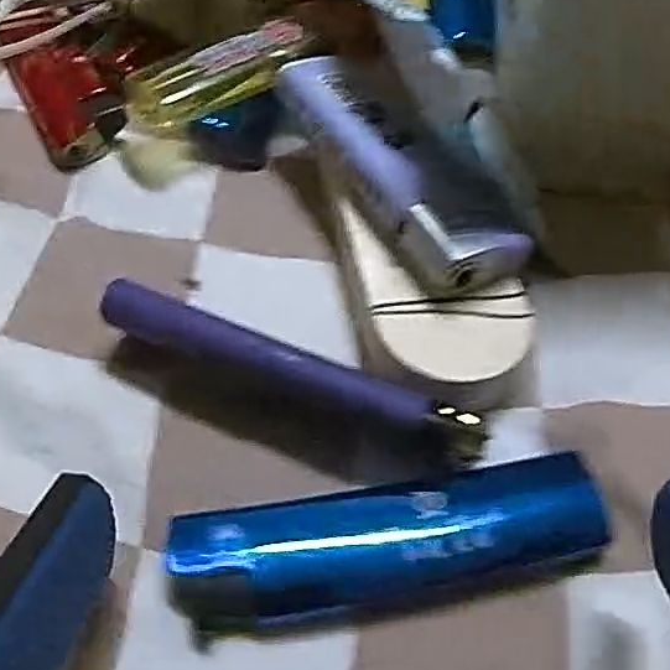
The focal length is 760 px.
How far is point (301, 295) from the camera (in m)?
0.172
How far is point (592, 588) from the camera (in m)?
0.130
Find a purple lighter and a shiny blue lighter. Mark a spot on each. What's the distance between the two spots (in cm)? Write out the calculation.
Purple lighter: at (133, 308), depth ≈ 14.7 cm
Shiny blue lighter: at (332, 555), depth ≈ 12.2 cm
Offset across the image ≈ 5.8 cm
Depth offset = 14.7 - 12.2 = 2.5 cm
Straight-line distance = √(offset across the image² + depth offset²) = √(5.8² + 2.5²) = 6.3 cm
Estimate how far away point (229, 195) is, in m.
0.191
